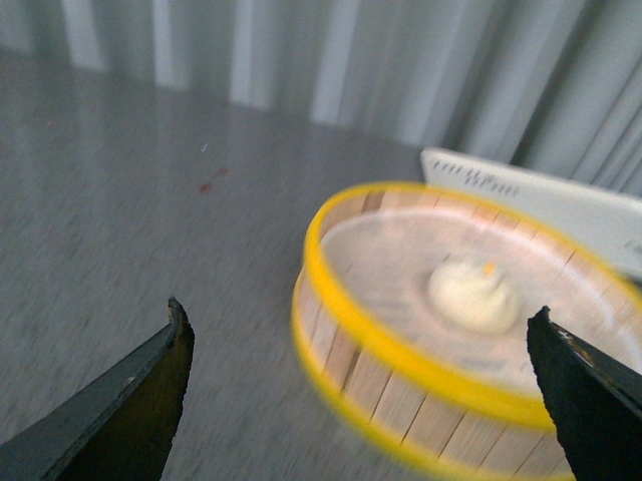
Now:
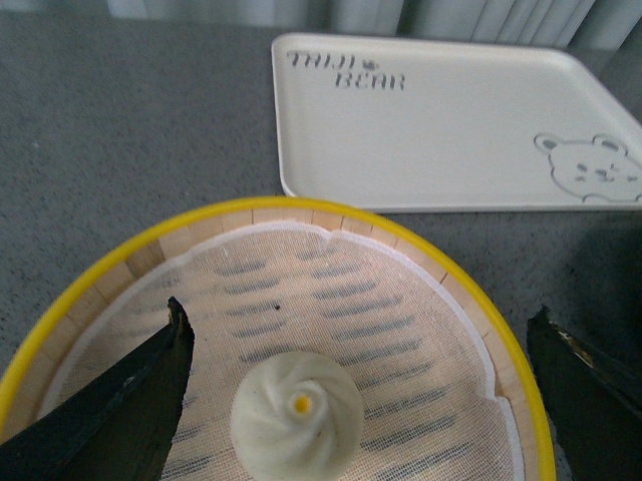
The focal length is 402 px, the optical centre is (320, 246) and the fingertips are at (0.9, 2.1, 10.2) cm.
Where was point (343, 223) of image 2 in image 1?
[496, 218]
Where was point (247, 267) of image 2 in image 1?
[425, 235]
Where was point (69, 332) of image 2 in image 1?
[327, 224]
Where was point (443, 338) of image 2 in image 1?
[570, 298]
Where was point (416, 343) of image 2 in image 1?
[549, 299]
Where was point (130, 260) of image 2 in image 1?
[368, 196]
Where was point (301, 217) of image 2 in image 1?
[467, 209]
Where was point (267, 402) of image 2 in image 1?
[462, 268]
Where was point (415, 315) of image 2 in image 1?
[547, 285]
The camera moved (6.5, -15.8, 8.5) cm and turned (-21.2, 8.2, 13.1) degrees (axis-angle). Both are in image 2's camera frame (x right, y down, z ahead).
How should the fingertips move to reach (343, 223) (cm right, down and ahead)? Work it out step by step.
In image 1: (496, 218)
Lens distortion: small
With the camera's turn undone = (496, 218) rotated by (21.2, -8.2, -13.1) degrees = (418, 27)
Shift in y = 27 - 223 = -196 px
Pixels from centre = 27 - 246 = -219 px
Depth = (focal length × move down - pixels from centre × move ahead) / shift = (402 × (-15.8) - (-219) × 8.5) / (-196) = (-6351.6 - (-1861.5)) / (-196) = -4490.1 / (-196) = 22.9 cm
Right of the camera = (x - centre x) × depth / focal length = (343 - 320) × 22.9 / 402 = 1.3 cm
Down from the camera = (y - centre y) × depth / focal length = (223 - 246) × 22.9 / 402 = -1.3 cm
Offset = (right, down, depth) - fingertips = (1.3, -1.3, 22.9) - (0.9, 2.1, 10.2) = (0.4, -3.4, 12.7) cm
Between the fingers? no
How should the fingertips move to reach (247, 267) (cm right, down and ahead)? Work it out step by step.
In image 1: (425, 235)
Lens distortion: small
With the camera's turn undone = (425, 235) rotated by (21.2, -8.2, -13.1) degrees = (349, 61)
Shift in y = 61 - 267 = -206 px
Pixels from centre = 61 - 246 = -185 px
Depth = (focal length × move down - pixels from centre × move ahead) / shift = (402 × (-15.8) - (-185) × 8.5) / (-206) = (-6351.6 - (-1572.5)) / (-206) = -4779.1 / (-206) = 23.2 cm
Right of the camera = (x - centre x) × depth / focal length = (247 - 320) × 23.2 / 402 = -4.2 cm
Down from the camera = (y - centre y) × depth / focal length = (267 - 246) × 23.2 / 402 = 1.2 cm
Offset = (right, down, depth) - fingertips = (-4.2, 1.2, 23.2) - (0.9, 2.1, 10.2) = (-5.1, -0.9, 13.0) cm
Between the fingers? no
